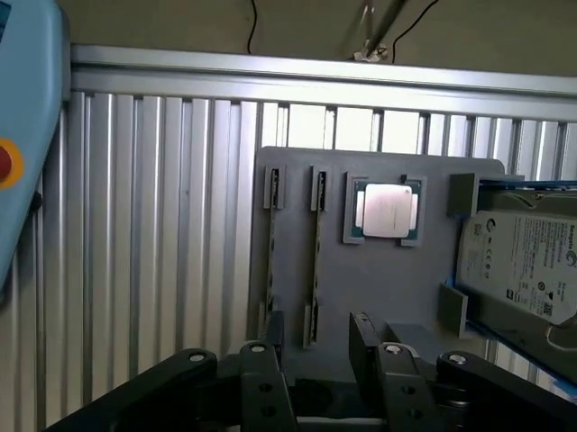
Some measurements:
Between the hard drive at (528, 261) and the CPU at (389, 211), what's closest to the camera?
The hard drive sits closer.
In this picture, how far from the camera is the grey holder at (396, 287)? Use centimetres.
I'd estimate 30.1 cm.
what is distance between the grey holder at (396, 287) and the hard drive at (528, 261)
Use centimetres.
roughly 10.8 cm
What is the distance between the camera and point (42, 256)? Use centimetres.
Maybe 30.0 cm.
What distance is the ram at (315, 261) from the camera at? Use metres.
I'd estimate 0.289 m.
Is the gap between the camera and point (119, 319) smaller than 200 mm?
Nope.
